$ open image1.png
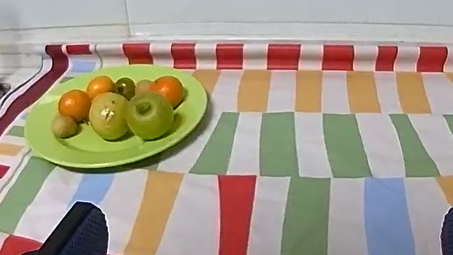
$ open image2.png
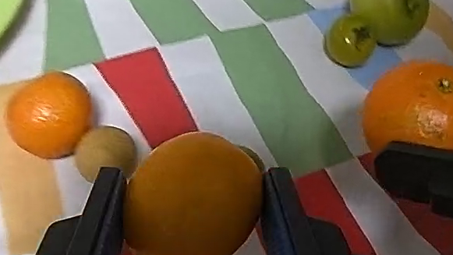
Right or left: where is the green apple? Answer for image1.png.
left

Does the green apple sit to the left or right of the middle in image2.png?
right

